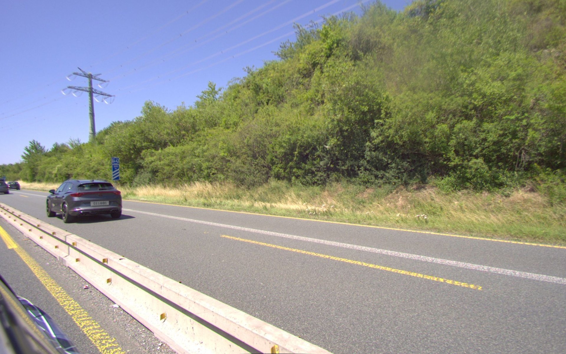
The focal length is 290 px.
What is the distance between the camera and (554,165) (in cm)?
989

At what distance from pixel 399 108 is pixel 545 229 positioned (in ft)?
19.3

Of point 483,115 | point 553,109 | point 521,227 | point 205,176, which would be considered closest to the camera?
point 521,227

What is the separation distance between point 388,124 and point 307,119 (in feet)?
18.0

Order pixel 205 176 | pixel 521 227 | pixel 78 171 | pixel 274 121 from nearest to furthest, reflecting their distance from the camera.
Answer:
pixel 521 227 → pixel 274 121 → pixel 205 176 → pixel 78 171

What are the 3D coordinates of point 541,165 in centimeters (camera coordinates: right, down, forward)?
(863, -35, 965)

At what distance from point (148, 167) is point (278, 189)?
671 inches

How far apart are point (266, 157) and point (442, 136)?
30.4 feet

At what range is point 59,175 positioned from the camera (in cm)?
4895

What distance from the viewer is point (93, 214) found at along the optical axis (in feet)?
28.4

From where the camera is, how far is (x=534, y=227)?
773 cm

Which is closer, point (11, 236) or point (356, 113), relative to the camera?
point (11, 236)

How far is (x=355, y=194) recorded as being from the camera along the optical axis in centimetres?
1300

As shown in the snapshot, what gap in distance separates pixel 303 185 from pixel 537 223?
31.6 ft

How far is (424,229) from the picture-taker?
831cm

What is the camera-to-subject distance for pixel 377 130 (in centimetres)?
1234

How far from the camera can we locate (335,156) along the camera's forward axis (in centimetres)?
1426

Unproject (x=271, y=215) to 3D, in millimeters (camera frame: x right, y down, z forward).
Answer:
(-293, 1560, 11947)

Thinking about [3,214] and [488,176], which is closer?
[488,176]

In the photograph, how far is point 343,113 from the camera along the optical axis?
13117 millimetres

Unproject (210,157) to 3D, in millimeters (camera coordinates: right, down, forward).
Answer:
(-5070, -1375, 21941)

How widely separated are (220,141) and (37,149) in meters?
77.3

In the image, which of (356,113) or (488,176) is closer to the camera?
(488,176)
